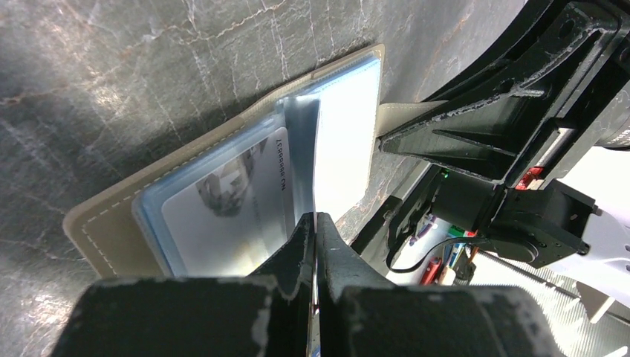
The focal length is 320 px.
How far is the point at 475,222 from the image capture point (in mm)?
352

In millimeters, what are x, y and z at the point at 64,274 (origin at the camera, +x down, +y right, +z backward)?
(27, -72, -90)

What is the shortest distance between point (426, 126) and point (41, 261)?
7.22 inches

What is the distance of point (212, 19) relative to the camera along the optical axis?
0.312 feet

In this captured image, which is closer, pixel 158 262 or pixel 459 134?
pixel 158 262

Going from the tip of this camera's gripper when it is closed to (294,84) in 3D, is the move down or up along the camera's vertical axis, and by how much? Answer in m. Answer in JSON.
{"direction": "up", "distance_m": 0.058}

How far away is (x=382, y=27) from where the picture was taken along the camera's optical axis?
17.2 cm

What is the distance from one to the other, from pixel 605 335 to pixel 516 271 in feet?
2.985

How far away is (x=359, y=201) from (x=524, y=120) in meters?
0.117

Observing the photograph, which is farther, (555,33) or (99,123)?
(555,33)

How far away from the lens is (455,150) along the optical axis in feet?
0.671

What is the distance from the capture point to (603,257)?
286 millimetres

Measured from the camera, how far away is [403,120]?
0.673ft

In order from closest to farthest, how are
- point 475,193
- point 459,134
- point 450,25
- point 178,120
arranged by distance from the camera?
point 178,120 → point 459,134 → point 450,25 → point 475,193

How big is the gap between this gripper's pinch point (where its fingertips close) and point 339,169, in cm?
4.5

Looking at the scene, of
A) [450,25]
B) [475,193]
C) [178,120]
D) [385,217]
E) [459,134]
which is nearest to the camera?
[178,120]

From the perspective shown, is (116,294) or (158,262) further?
(158,262)

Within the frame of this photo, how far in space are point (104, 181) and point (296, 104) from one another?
0.075 meters

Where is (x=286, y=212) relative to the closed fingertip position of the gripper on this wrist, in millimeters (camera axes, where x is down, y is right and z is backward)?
(-3, -15, -8)

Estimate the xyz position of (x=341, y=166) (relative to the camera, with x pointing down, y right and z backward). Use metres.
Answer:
(-0.008, 0.012, -0.186)

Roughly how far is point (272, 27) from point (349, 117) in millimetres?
70

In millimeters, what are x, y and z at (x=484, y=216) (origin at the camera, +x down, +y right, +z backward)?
(39, 176, -344)

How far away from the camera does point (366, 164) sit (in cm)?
21.2

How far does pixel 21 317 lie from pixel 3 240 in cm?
2.5

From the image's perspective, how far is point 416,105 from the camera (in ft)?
0.651

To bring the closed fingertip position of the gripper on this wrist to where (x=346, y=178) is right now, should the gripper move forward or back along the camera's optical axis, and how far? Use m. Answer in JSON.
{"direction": "forward", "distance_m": 0.047}

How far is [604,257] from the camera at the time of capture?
28.6cm
